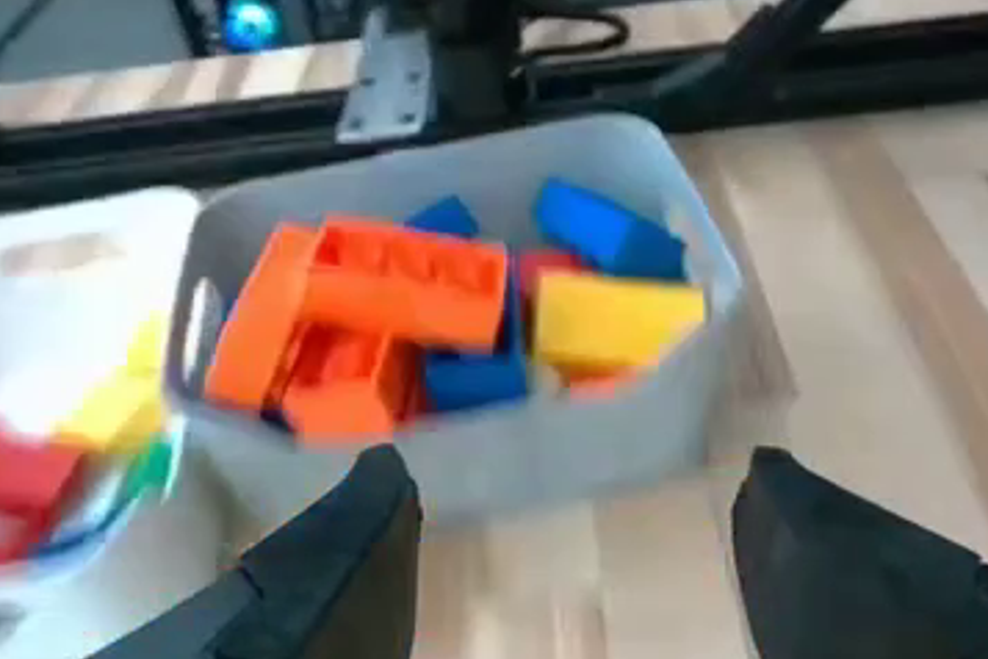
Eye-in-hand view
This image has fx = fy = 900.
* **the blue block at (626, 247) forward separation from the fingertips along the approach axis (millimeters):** 240
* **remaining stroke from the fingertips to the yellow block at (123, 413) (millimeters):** 235
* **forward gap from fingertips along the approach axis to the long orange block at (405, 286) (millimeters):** 186
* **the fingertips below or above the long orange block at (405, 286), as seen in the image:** below
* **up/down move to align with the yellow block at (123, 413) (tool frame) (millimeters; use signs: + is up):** -97
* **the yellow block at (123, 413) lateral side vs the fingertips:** left
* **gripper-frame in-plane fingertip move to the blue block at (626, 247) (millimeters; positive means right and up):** (41, -29)
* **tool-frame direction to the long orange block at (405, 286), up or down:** down
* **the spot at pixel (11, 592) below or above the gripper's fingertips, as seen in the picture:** below
